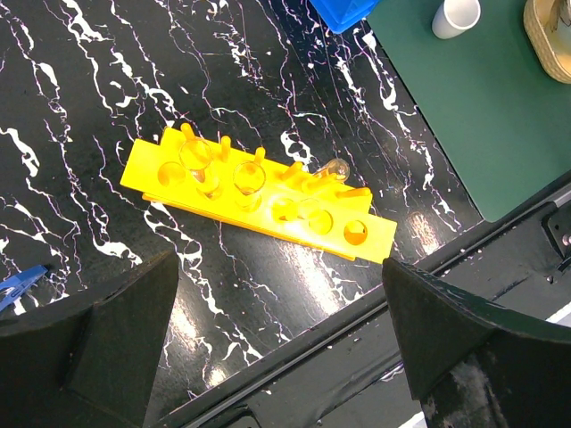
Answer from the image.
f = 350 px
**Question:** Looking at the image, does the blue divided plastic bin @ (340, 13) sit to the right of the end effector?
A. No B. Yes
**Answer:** B. Yes

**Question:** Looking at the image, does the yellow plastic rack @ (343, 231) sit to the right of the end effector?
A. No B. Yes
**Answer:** B. Yes

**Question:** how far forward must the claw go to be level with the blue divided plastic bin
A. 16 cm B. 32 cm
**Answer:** B. 32 cm

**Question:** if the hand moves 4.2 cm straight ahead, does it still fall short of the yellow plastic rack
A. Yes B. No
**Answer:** A. Yes

